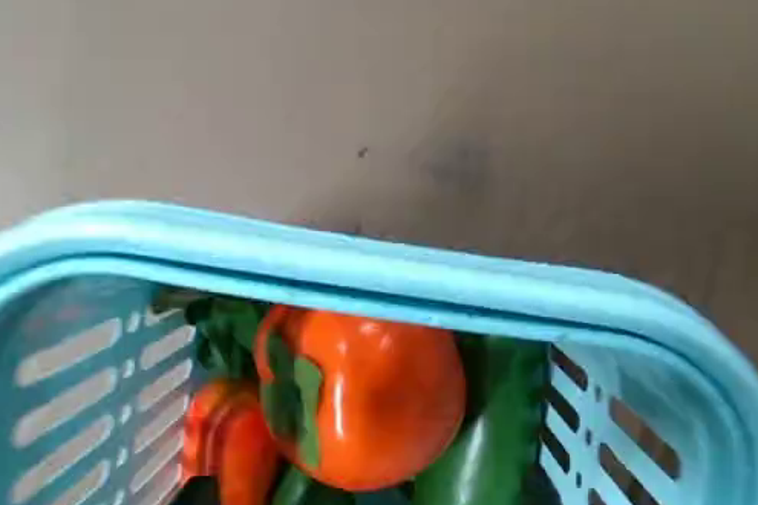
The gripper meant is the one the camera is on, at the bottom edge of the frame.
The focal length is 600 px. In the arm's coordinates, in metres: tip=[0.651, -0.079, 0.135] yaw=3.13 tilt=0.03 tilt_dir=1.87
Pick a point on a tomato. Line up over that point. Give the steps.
Tomato: at (382, 409)
Spot straight below the gripper: (379, 427)
Error right in the picture: about 0.001 m
Error up in the picture: about 0.006 m
Picture right, in the arm's axes = (cos(yaw), sin(yaw)) = (cos(3.13), sin(3.13)) = (-1.000, 0.012)
Picture up, in the arm's axes = (-sin(yaw), cos(yaw)) = (-0.012, -1.000)
Move = error right * picture right + error up * picture up = 0.001 * (-1.000, 0.012) + 0.006 * (-0.012, -1.000) = (-0.001, -0.006) m
Goal = tip + move = (0.651, -0.079) + (-0.001, -0.006) = (0.650, -0.085) m
Length of the move = sqrt((-0.001)^2 + (-0.006)^2) = 0.006 m
Already lined up (within 0.02 m)? 0.006 < 0.02, so yes
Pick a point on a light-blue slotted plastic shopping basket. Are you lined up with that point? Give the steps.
Light-blue slotted plastic shopping basket: at (52, 383)
Spot straight below the gripper: (379, 427)
Error right in the picture: about -0.087 m
Error up in the picture: about 0.027 m
Picture right, in the arm's axes = (cos(yaw), sin(yaw)) = (cos(3.13), sin(3.13)) = (-1.000, 0.012)
Picture up, in the arm's axes = (-sin(yaw), cos(yaw)) = (-0.012, -1.000)
Move = error right * picture right + error up * picture up = -0.087 * (-1.000, 0.012) + 0.027 * (-0.012, -1.000) = (0.087, -0.028) m
Goal = tip + move = (0.651, -0.079) + (0.087, -0.028) = (0.738, -0.107) m
Length of the move = sqrt(0.087^2 + (-0.028)^2) = 0.091 m
Lined up (within 0.02 m)? 0.091 >= 0.02, so no
